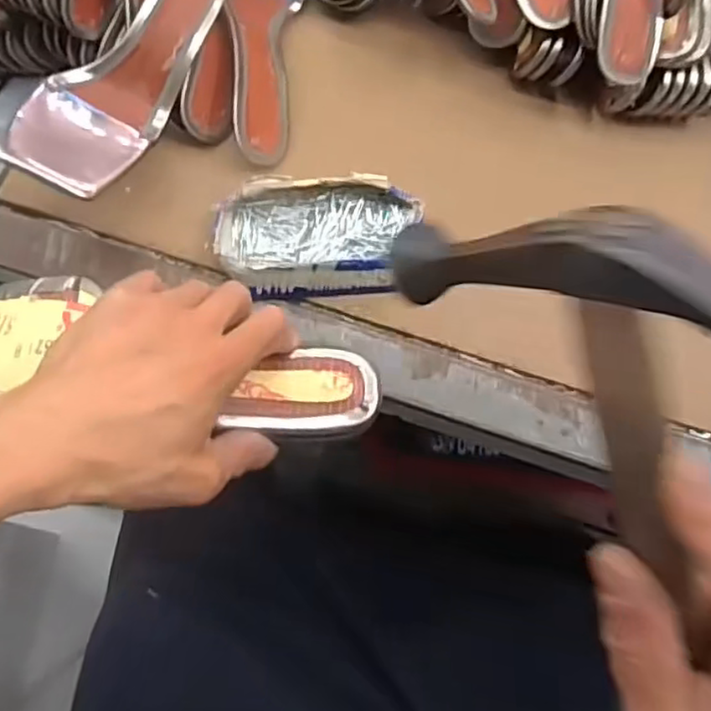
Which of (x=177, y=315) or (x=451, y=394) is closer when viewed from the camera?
(x=177, y=315)

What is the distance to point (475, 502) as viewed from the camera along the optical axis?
69.1 cm

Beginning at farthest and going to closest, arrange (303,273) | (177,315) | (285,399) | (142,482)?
(303,273), (285,399), (177,315), (142,482)

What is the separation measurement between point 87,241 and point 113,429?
208 millimetres

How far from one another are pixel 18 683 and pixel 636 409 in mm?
910

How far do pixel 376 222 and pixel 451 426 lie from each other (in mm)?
142

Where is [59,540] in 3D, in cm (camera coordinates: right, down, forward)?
(-41.7, 25.1, 96.9)

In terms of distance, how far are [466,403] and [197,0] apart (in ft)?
1.070

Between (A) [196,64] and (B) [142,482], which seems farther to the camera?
(A) [196,64]

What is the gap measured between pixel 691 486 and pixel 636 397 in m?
0.028

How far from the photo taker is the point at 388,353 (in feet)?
1.408

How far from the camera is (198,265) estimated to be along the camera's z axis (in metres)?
0.442

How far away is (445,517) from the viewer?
69.6 centimetres

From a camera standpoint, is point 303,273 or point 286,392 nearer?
point 286,392

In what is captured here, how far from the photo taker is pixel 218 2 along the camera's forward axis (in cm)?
43.3

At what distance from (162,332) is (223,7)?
0.276 m

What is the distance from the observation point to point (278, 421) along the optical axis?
1.137 feet

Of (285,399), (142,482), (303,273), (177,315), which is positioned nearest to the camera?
(142,482)

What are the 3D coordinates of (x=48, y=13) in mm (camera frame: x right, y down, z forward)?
(-210, -231, 408)

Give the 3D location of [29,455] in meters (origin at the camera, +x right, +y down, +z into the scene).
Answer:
(-0.126, 0.037, 0.260)

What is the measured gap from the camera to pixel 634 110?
48.6 cm

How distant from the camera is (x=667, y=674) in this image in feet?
0.747

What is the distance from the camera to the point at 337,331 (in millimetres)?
431
